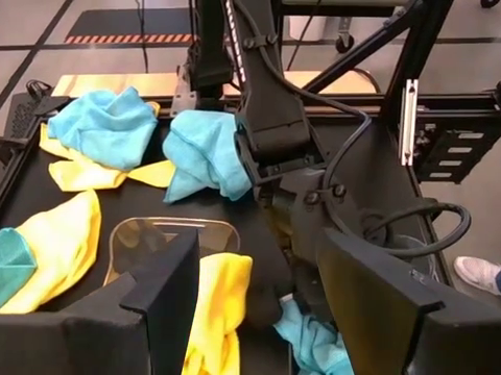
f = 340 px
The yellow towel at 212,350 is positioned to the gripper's left.
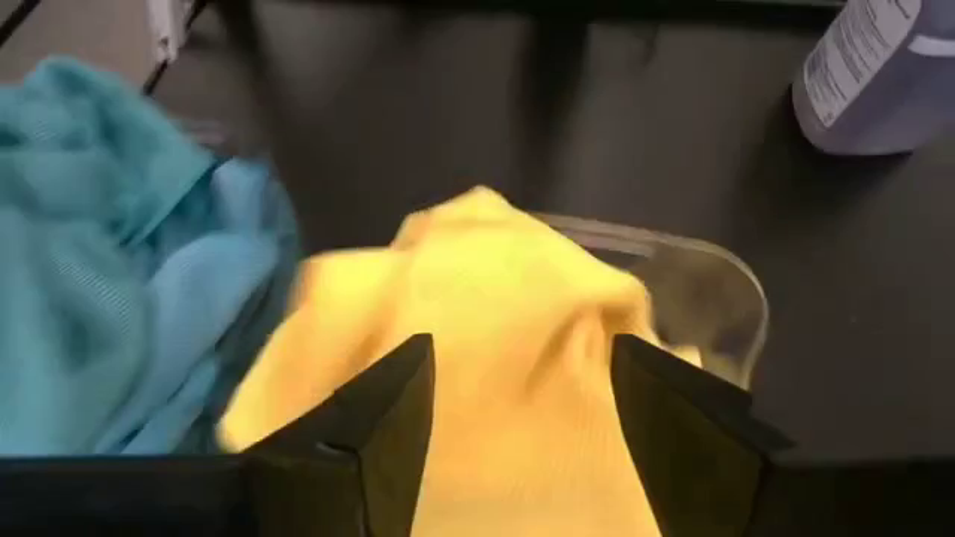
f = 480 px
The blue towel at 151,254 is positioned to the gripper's left.
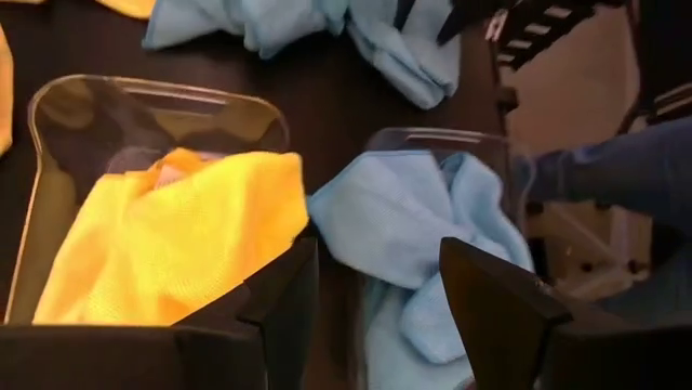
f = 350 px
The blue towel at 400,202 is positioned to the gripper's right.
